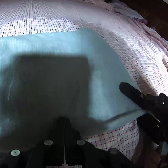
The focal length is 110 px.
depth to the checked bedsheet @ <49, 16>	26.5 centimeters.
the surface at <146, 81> distance from lens	22.5 centimeters.
which nearer the surface at <36, 14> vs the surface at <16, 22>	The surface at <16, 22>.
distance the checked bedsheet @ <49, 16> to the surface at <16, 22>	10.4 centimeters.
